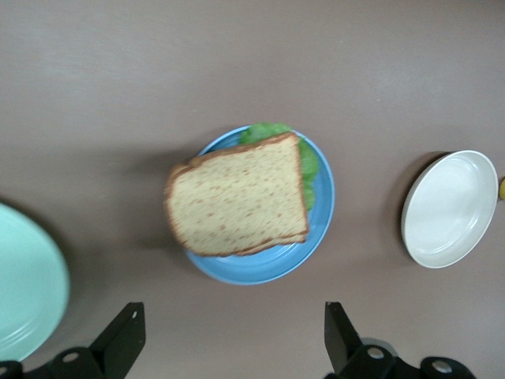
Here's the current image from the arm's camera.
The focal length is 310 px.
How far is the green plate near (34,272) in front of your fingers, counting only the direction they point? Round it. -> Approx. 14 cm
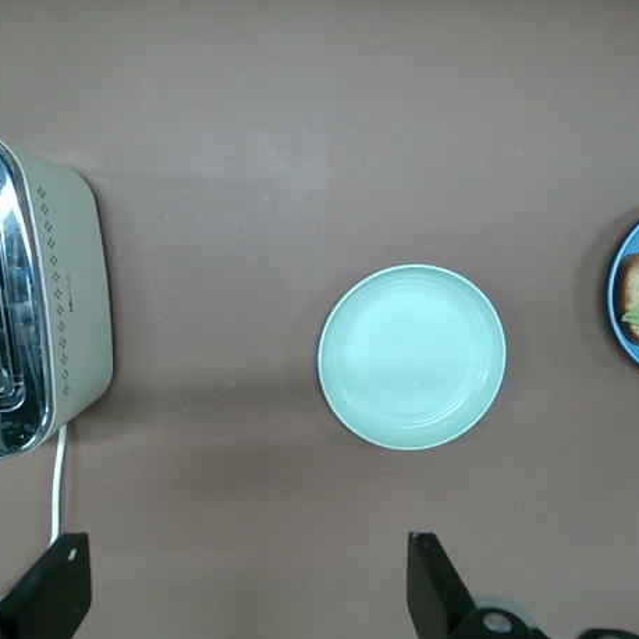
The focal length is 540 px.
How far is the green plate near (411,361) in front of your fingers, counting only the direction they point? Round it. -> Approx. 42 cm
